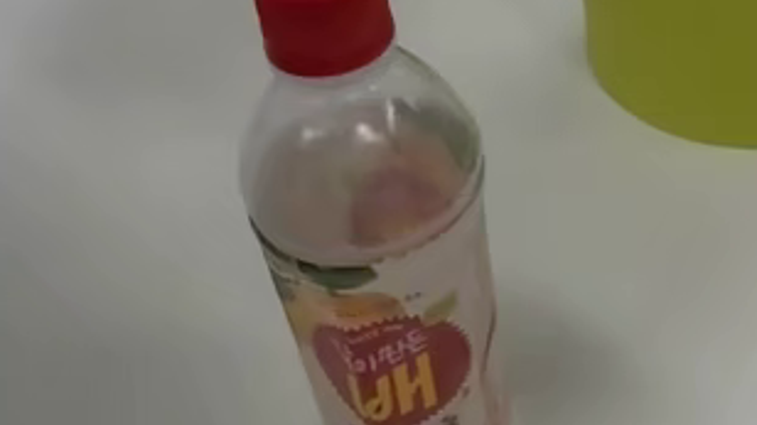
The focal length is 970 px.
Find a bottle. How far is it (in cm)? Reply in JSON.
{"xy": [360, 185], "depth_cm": 24.2}
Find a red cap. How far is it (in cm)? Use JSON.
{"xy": [315, 6], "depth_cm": 21.5}
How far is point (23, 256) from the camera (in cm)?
46.6
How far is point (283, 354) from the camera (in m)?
0.411
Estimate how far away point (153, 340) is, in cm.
42.3
